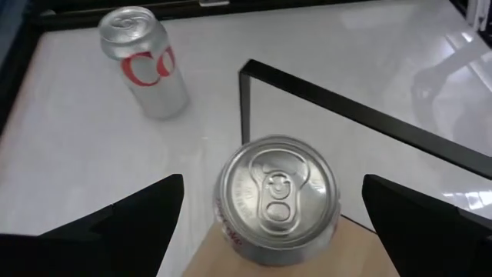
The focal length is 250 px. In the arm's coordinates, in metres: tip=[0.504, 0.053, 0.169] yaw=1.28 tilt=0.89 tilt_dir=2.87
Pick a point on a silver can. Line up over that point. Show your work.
Silver can: pixel (277, 199)
Where the gripper would land: (270, 188)
Error right in the image ≈ 0.003 m
Error up in the image ≈ -0.005 m
Image right, in the arm's axes = (cos(yaw), sin(yaw)) = (cos(1.28), sin(1.28)) = (0.287, 0.958)
Image up, in the arm's axes = (-sin(yaw), cos(yaw)) = (-0.958, 0.287)
Move = error right × image right + error up × image up = 0.003 × (0.287, 0.958) + (-0.005) × (-0.958, 0.287) = (0.006, 0.001) m
Target = tip + move = (0.504, 0.053) + (0.006, 0.001) = (0.510, 0.054) m
Length of the move = √(0.006² + 0.001²) = 0.006 m
Lined up already (within 0.02 m)? 0.006 < 0.02, so yes
